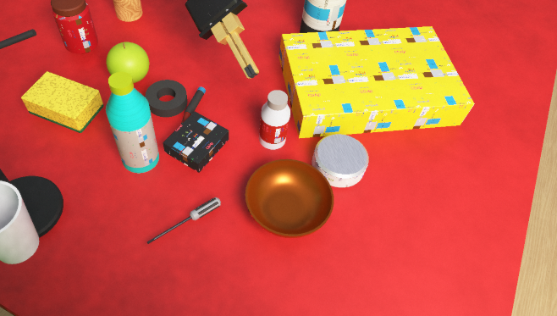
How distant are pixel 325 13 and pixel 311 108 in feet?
0.706

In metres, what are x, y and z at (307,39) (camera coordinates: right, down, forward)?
(0.052, -0.214, 0.828)

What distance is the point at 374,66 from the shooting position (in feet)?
2.633

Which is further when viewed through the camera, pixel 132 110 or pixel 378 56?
pixel 378 56

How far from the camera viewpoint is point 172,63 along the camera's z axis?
2.760 ft

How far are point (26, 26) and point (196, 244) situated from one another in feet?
1.888

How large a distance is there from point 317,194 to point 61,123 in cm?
42.8

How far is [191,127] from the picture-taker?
72.7 centimetres

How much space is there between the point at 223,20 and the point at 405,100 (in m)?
0.322

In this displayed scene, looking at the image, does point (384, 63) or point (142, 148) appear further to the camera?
point (384, 63)

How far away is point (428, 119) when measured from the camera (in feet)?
2.585

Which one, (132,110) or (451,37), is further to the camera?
(451,37)

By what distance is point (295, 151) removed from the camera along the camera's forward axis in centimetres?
75.2

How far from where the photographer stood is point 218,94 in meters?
0.808

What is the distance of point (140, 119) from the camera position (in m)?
0.609

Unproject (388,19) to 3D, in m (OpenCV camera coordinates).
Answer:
(0.232, -0.292, 0.975)

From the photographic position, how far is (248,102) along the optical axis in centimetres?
80.4
